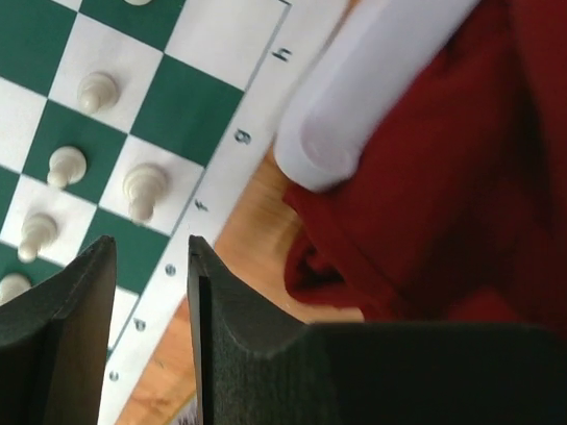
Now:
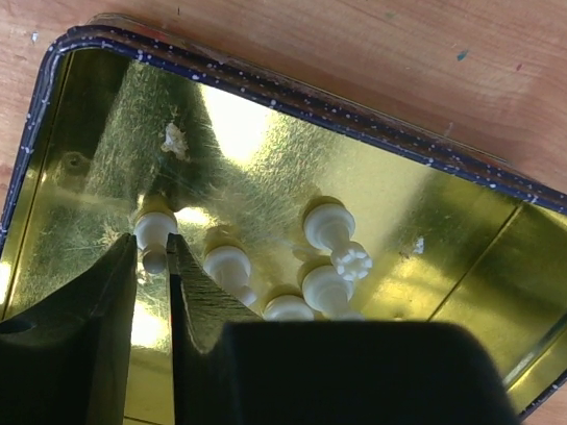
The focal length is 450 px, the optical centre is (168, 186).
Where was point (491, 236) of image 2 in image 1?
out of view
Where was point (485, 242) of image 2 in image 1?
out of view
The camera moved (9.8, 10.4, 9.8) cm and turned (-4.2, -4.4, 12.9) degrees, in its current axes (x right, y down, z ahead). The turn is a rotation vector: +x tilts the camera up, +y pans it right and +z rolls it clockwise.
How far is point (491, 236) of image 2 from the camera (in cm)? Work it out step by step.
In image 1: out of view, so can't triangulate
Depth ≈ 17.0 cm
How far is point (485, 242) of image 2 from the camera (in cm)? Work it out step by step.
In image 1: out of view, so can't triangulate
Depth ≈ 17.1 cm
